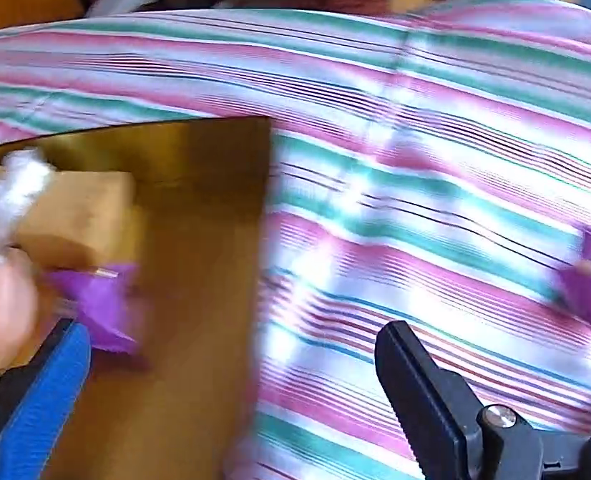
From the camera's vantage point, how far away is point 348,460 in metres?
0.19

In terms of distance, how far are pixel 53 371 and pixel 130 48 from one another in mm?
467

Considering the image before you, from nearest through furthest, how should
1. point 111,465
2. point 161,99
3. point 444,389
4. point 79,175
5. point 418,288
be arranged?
1. point 444,389
2. point 111,465
3. point 418,288
4. point 79,175
5. point 161,99

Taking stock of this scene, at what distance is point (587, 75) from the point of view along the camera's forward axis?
312mm

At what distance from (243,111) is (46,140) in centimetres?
16.2

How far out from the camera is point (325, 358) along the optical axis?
0.23 m

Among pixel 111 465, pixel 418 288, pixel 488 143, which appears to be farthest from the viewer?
pixel 488 143

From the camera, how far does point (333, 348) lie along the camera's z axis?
0.761ft

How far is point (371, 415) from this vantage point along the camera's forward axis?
0.21m

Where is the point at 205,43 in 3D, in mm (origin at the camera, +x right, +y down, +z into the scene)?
(-92, -209, 430)

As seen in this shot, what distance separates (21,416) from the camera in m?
0.07

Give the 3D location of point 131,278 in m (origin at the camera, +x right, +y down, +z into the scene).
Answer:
(-0.105, 0.026, 0.268)

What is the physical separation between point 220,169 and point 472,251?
7.00 inches

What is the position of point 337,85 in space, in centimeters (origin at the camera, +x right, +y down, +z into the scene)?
(3.9, -13.2, 36.3)

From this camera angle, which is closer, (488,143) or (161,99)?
(488,143)

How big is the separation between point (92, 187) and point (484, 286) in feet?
0.84

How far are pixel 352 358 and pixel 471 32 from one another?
1.057 ft

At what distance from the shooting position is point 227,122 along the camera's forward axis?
272mm

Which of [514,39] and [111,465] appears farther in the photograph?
[514,39]

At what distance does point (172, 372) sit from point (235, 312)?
50 mm

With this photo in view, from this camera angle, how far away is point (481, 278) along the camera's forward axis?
0.809 ft

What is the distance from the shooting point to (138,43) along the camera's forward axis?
0.45 metres

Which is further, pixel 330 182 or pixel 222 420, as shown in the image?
pixel 330 182
